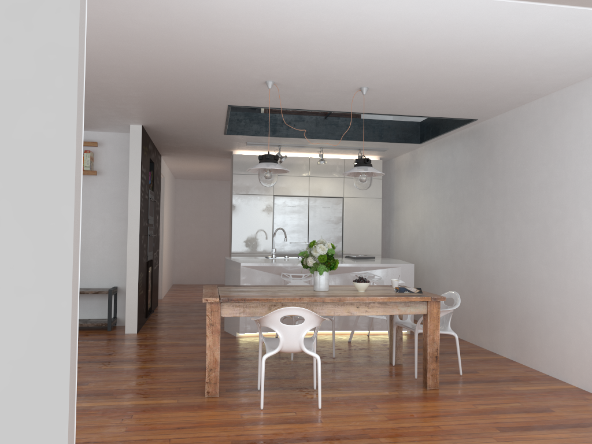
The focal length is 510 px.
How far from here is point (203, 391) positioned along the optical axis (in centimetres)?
392

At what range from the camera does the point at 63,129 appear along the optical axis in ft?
6.09

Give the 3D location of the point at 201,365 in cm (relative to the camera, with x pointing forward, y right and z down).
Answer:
(470, -87, 131)

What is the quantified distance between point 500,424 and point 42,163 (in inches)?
122

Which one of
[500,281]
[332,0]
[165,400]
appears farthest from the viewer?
[500,281]

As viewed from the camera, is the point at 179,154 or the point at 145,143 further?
the point at 179,154

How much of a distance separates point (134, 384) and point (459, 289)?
391cm

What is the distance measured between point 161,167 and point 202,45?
5302 mm

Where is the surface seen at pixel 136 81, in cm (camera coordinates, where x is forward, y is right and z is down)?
(441, -137, -121)

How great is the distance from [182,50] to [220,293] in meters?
1.85

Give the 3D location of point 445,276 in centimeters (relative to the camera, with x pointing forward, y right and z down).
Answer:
(656, 191, 69)

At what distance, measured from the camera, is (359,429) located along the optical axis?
3197 millimetres

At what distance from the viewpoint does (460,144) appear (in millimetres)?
6232

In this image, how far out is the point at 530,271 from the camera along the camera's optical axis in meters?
4.83

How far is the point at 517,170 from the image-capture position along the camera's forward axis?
5.06 meters

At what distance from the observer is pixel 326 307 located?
156 inches

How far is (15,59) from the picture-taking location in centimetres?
184

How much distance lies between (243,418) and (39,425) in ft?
5.65

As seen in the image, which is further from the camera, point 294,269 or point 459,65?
point 294,269

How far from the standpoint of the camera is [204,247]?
12.3 m

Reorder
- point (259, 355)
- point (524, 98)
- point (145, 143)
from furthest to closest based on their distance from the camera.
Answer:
point (145, 143) > point (524, 98) > point (259, 355)

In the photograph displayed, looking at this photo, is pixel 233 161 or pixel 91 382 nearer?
pixel 91 382

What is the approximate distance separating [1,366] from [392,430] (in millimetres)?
2282
